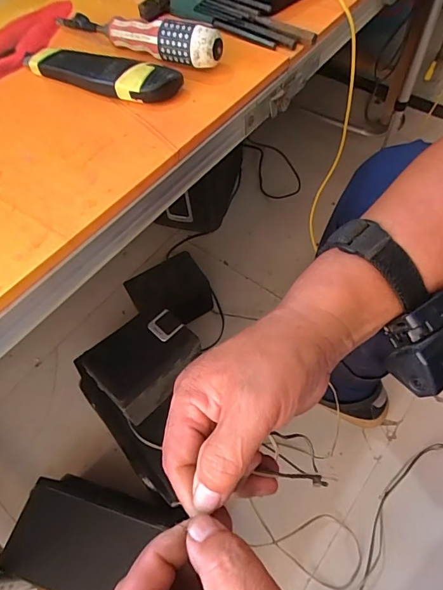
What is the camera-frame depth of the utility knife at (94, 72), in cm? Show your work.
Edge pixels: (24, 58), (179, 90)
Physical span across the view: about 13.4 cm
Span in pixels = sqrt((179 - 24)^2 + (90 - 58)^2) = 158 px
Focal length: about 410 px
Depth = focal length * physical span / span in pixels = 410 * 13.4 / 158 = 34.8 cm
